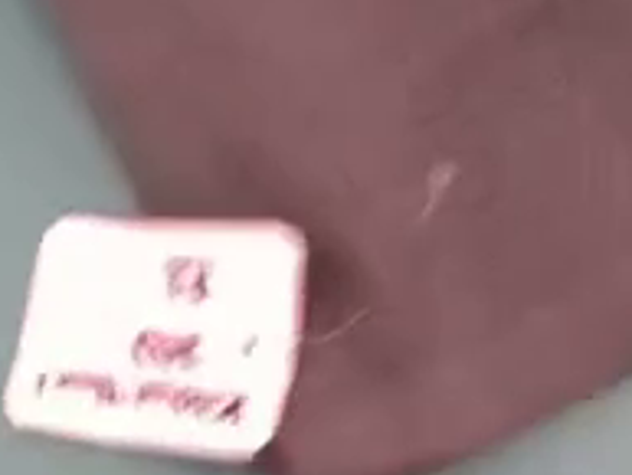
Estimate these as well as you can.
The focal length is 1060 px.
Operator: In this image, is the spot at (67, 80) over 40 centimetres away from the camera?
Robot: No.
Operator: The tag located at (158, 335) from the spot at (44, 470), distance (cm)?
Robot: 3
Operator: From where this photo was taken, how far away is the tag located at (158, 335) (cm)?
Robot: 18
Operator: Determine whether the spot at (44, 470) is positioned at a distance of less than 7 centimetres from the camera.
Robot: No.
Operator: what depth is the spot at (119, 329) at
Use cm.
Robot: 18
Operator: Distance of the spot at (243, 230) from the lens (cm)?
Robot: 18
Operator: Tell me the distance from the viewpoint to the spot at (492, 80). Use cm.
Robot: 18
